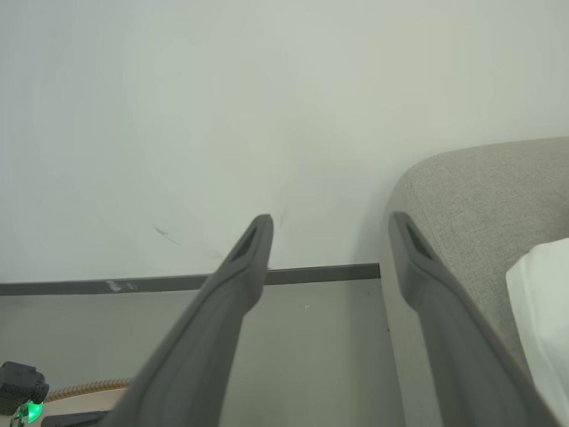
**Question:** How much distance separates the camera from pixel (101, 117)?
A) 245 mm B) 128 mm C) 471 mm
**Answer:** C

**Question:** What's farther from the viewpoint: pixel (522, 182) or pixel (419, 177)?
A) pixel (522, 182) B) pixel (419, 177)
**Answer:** B

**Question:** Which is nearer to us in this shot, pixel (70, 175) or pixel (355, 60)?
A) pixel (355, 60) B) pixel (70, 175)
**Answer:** A

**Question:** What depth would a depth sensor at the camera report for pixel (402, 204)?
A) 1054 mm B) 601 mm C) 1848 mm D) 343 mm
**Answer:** D

